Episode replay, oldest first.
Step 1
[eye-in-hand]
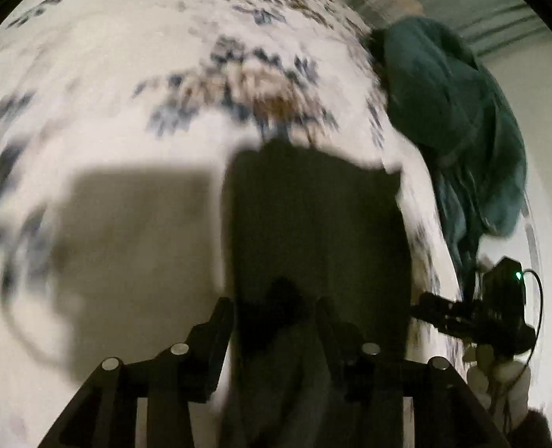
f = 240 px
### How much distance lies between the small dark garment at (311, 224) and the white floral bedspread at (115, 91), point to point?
20.3 cm

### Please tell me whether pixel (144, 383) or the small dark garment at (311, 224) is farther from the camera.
the small dark garment at (311, 224)

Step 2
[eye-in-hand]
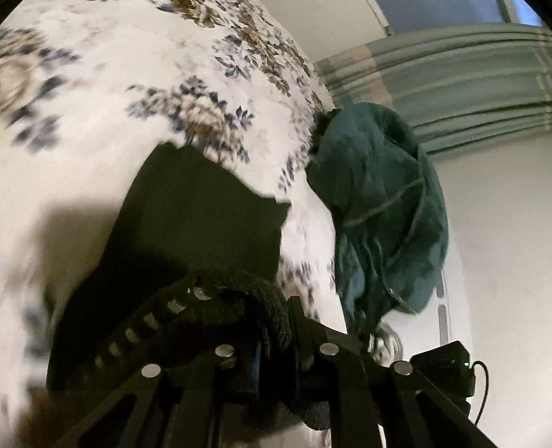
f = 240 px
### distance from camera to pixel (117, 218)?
20.9 cm

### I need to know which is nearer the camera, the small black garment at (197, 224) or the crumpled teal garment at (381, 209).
the small black garment

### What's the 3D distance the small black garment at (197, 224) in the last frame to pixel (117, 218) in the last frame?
10.4 cm

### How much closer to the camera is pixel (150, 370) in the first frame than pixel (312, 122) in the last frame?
65.9 cm

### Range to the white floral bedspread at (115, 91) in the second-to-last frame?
13.9 cm

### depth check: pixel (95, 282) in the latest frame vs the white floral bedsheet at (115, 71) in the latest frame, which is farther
the white floral bedsheet at (115, 71) in the latest frame

